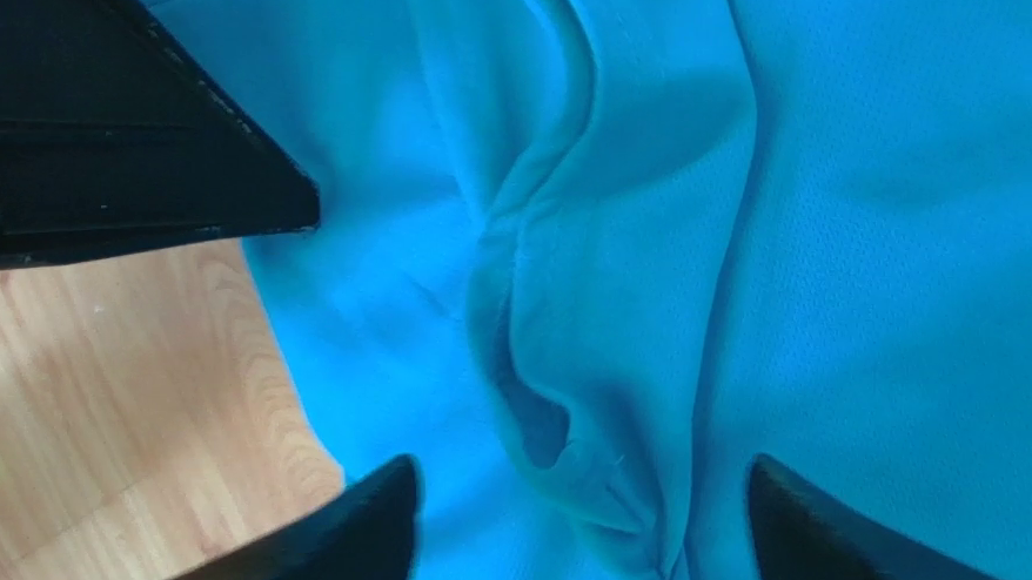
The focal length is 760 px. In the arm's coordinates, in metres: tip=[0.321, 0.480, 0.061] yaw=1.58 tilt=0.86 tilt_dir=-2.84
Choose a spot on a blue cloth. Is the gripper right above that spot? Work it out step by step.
Blue cloth: pixel (884, 214)
Spot straight below the gripper: (639, 432)
Error right in the picture ≈ 0.055 m
Error up in the picture ≈ 0.049 m
Picture right, in the arm's axes = (cos(yaw), sin(yaw)) = (cos(1.58), sin(1.58)) = (-0.009, 1.000)
Picture up, in the arm's axes = (-sin(yaw), cos(yaw)) = (-1.000, -0.009)
Move = error right × picture right + error up × picture up = 0.055 × (-0.009, 1.000) + 0.049 × (-1.000, -0.009) = (-0.049, 0.055) m
New position = tip + move = (0.321, 0.480) + (-0.049, 0.055) = (0.272, 0.535) m
Length of the move = √((-0.049)² + 0.055²) = 0.074 m
Lined up (within 0.02 m)? 0.074 ≥ 0.02, so no
